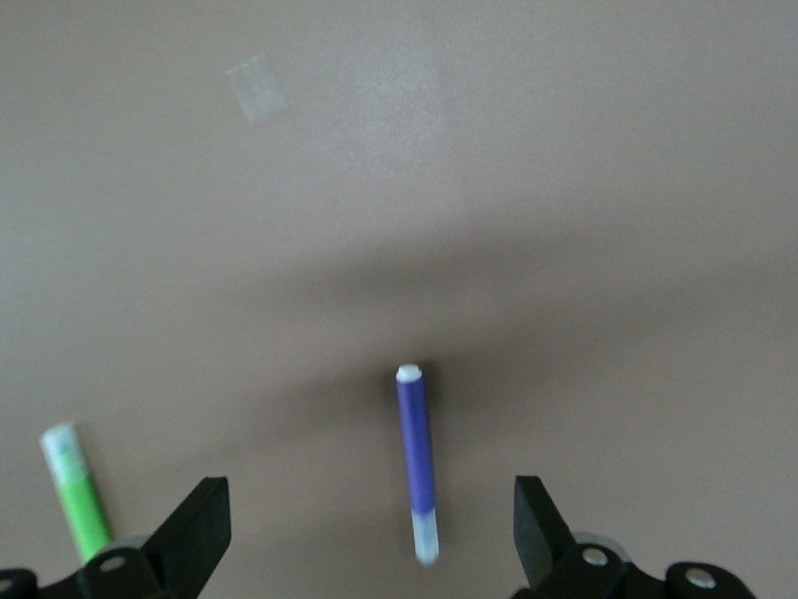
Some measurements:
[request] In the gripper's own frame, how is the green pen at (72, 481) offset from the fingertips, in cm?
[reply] You'd move 20.0 centimeters to the left, 6.2 centimeters down and 13.5 centimeters forward.
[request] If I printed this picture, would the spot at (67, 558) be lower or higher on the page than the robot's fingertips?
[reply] The spot at (67, 558) is lower in the picture.
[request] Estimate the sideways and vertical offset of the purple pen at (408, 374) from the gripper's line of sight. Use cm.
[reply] 1.3 centimeters to the right and 1.1 centimeters up.
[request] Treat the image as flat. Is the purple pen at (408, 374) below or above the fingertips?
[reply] In the image, the purple pen at (408, 374) is above the fingertips.
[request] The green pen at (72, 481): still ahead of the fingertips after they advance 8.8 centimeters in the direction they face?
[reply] Yes
